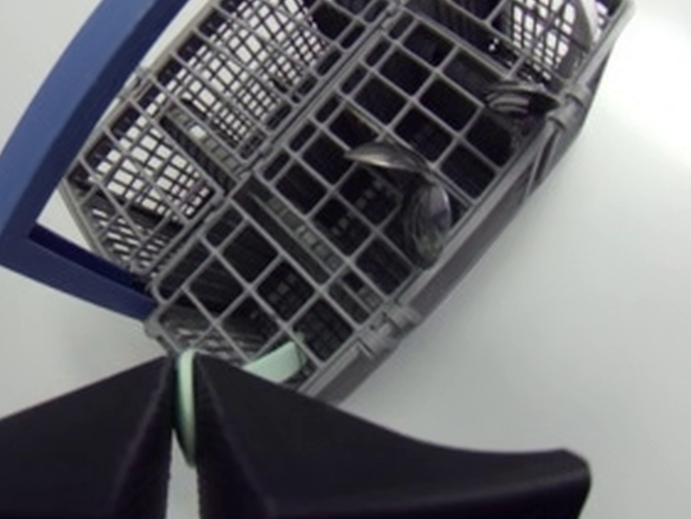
Operator: Out of the steel spoons near 429,222 and the surface at 507,261, which one is the farther away?
Robot: surface at 507,261
Operator: How far do you reckon the steel spoons near 429,222 is from the surface at 500,362? (Unit: inches)
Robot: 5.5
Operator: Verify: the surface at 50,352 has smaller depth from the camera than the surface at 635,355. Yes or no?
Robot: No.
Operator: how far past the surface at 448,57 is the surface at 640,362, depth-wise
(Unit: inches)
Robot: 2.9
Operator: Say the depth of the surface at 500,362. (Unit: inches)
Robot: 11.2
Operator: is the camera less than 20 inches away from the surface at 382,94
Yes or no?
Robot: Yes.
